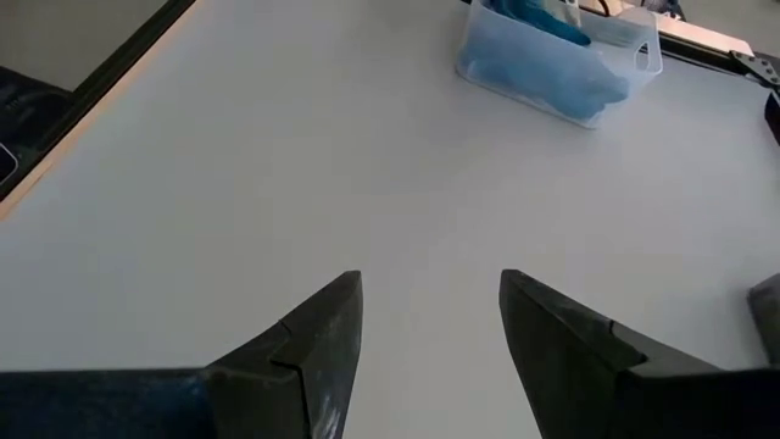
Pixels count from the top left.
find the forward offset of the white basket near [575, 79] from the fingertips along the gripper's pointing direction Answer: 0.329 meters
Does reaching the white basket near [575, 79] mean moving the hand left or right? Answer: right
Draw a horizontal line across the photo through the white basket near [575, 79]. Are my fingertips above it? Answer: no
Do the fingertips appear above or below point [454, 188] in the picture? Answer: below
